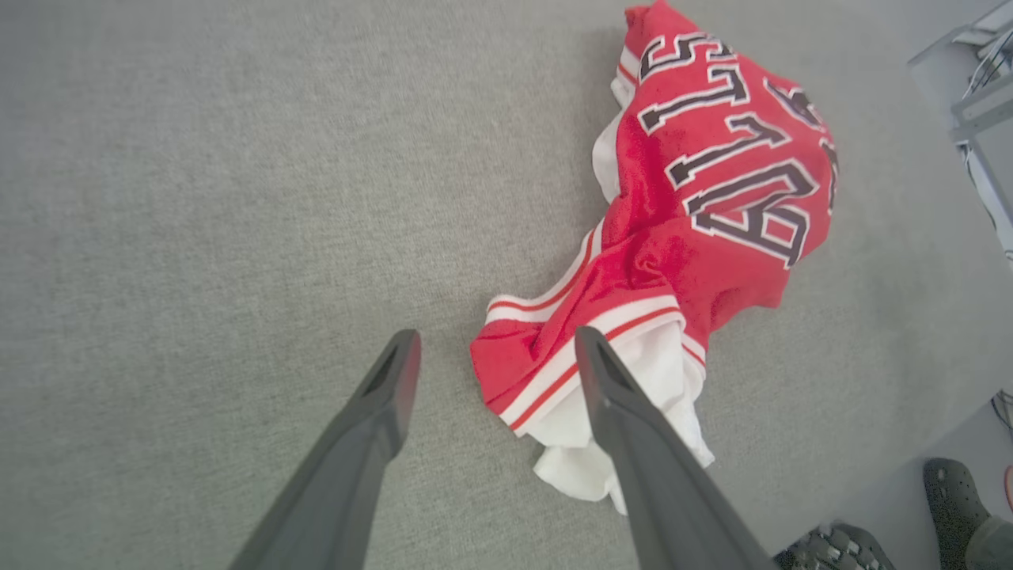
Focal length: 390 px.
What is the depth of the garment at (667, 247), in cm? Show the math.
Actual size ≈ 25.1 cm
Endpoints: (555, 489), (754, 63)
Size in pixels = √((754 - 555)² + (489 - 63)²) = 470 px
Distance = focal length · actual size / size in pixels = 390 · 25.1 / 470 = 20.8 cm
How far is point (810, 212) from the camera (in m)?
0.188
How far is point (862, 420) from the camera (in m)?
0.272
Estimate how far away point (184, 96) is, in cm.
19.0
